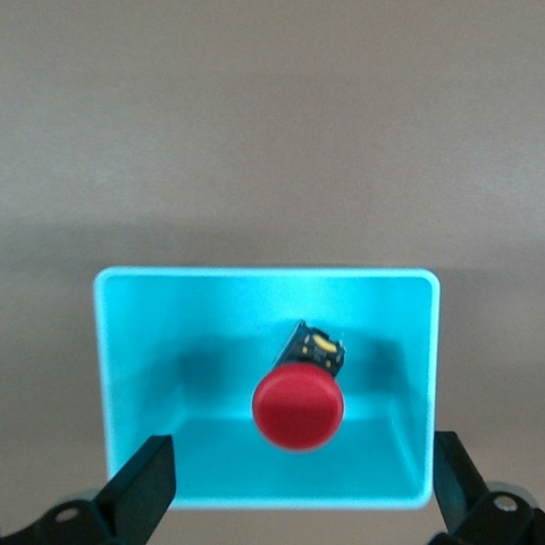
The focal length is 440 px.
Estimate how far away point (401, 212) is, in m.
0.252
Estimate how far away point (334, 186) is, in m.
0.249
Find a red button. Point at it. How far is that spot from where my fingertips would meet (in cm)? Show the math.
Where the fingertips would meet: at (306, 443), depth ≈ 16.4 cm
Red button: at (299, 397), depth ≈ 18.5 cm
Forward = object depth - fingertip depth = 18.5 - 16.4 = 2.1 cm
Right of the fingertips ≈ -0.4 cm
Down from the fingertips ≈ -1.2 cm
Total distance = sqrt(forward^2 + right^2 + down^2) = sqrt(2.1^2 + (-0.4)^2 + (-1.2)^2) = 2.5 cm
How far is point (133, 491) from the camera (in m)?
0.119
